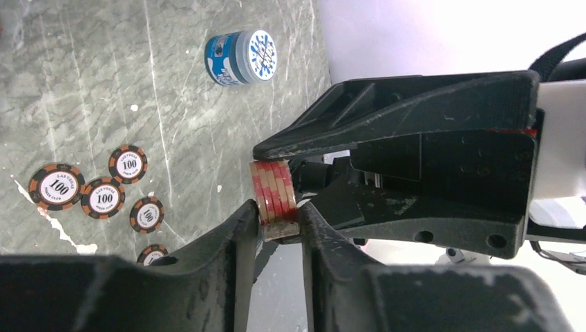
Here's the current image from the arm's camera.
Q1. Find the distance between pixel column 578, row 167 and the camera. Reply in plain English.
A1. Approximately 0.132 m.

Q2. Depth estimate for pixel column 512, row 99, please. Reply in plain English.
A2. The camera is 0.120 m from pixel column 512, row 99.

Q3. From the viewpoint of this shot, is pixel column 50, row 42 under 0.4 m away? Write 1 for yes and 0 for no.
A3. 1

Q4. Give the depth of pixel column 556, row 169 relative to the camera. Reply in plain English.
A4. I'd say 0.136 m.

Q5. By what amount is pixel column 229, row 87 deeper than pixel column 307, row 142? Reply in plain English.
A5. 0.283 m more distance.

